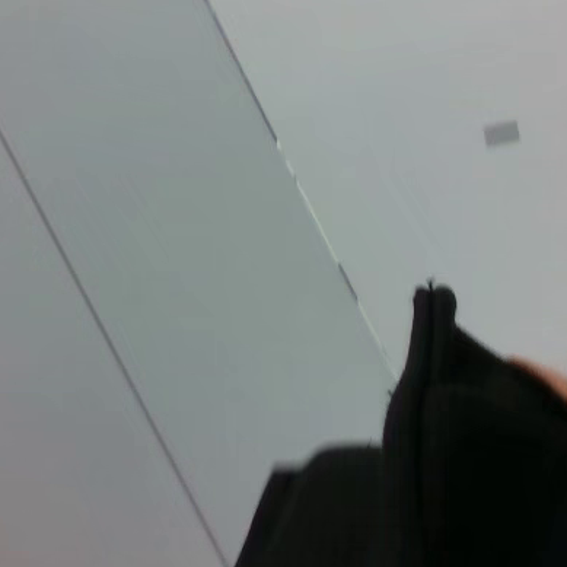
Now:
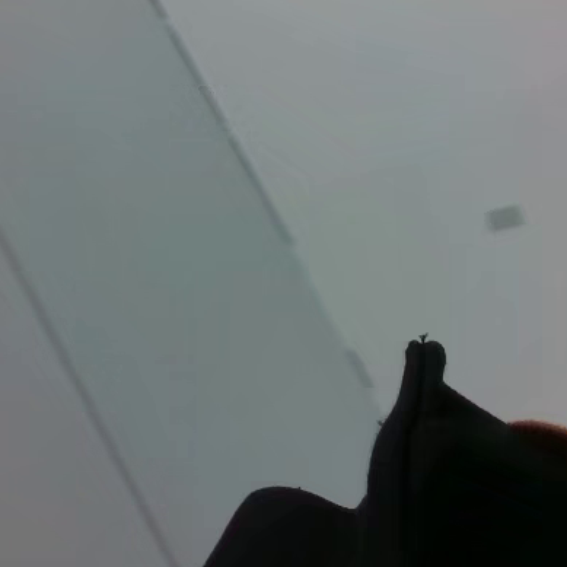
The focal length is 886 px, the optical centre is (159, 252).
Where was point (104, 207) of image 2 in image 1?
[107, 124]
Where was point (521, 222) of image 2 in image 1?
[517, 136]
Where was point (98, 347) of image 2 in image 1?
[110, 272]
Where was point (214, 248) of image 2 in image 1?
[212, 163]
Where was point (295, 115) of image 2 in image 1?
[290, 22]
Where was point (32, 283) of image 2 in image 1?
[45, 208]
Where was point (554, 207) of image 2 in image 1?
[550, 122]
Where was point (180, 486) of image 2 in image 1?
[191, 406]
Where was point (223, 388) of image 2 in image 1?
[226, 306]
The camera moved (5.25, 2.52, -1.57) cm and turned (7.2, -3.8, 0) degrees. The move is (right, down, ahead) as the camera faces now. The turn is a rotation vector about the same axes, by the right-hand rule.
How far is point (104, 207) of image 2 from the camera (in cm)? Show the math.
Match in image 1: (107, 124)
Lens distortion: small
With the camera's turn undone = (107, 124) rotated by (-7.2, 3.8, 0) degrees = (166, 236)
Shift in x = 166 - 104 = 62 px
Pixels from centre = 166 - 159 = 7 px
Depth = (focal length * move right - pixels from centre * move ahead) / shift = (886 * 5.25 - 7 * (-1.57)) / 62 = (4651.5 - (-10.99)) / 62 = 4662.49 / 62 = 75.2 cm
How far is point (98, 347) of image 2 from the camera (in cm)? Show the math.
Match in image 1: (110, 272)
Lens distortion: small
With the camera's turn undone = (110, 272) rotated by (-7.2, 3.8, 0) degrees = (169, 384)
Shift in x = 169 - 98 = 71 px
Pixels from centre = 169 - 159 = 10 px
Depth = (focal length * move right - pixels from centre * move ahead) / shift = (886 * 5.25 - 10 * (-1.57)) / 71 = (4651.5 - (-15.7)) / 71 = 4667.2 / 71 = 65.7 cm
